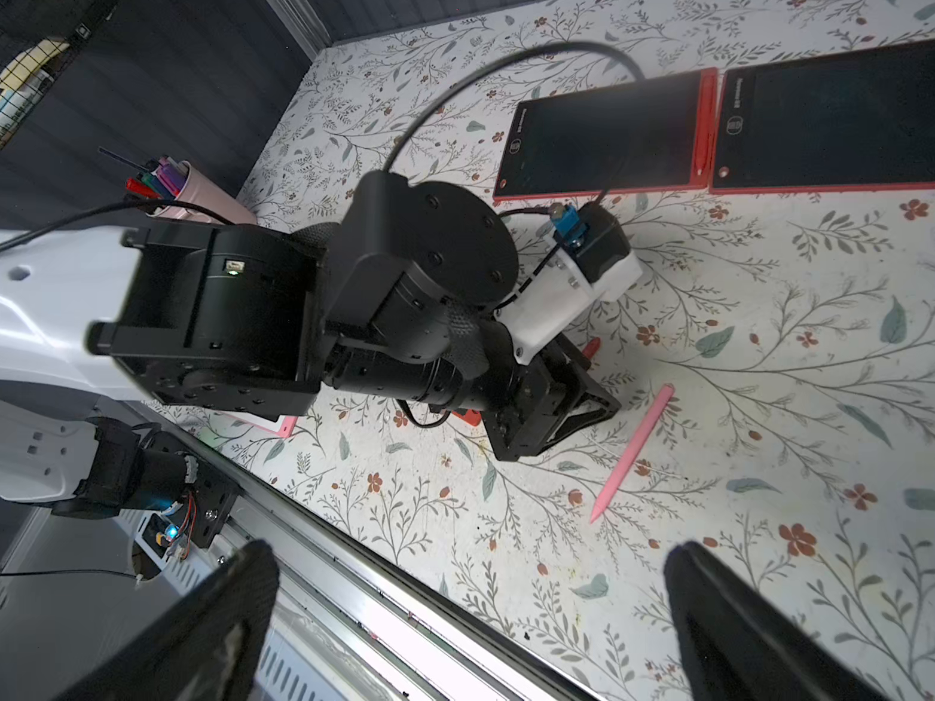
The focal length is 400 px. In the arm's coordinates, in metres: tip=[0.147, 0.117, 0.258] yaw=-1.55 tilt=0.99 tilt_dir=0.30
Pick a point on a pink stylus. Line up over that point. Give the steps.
Pink stylus: at (644, 430)
Where the gripper would land: (609, 559)
Offset right in the image ≈ 0.039 m
Offset up in the image ≈ 0.085 m
Image right, in the arm's axes = (cos(yaw), sin(yaw)) = (cos(-1.55), sin(-1.55)) = (0.021, -1.000)
Image up, in the arm's axes = (-sin(yaw), cos(yaw)) = (1.000, 0.021)
Move = offset right × image right + offset up × image up = 0.039 × (0.021, -1.000) + 0.085 × (1.000, 0.021) = (0.086, -0.037) m
Target = tip + move = (0.147, 0.117) + (0.086, -0.037) = (0.233, 0.080) m
Length of the move = √(0.086² + (-0.037)²) = 0.094 m
Already lined up (within 0.02 m)? 0.094 ≥ 0.02, so no
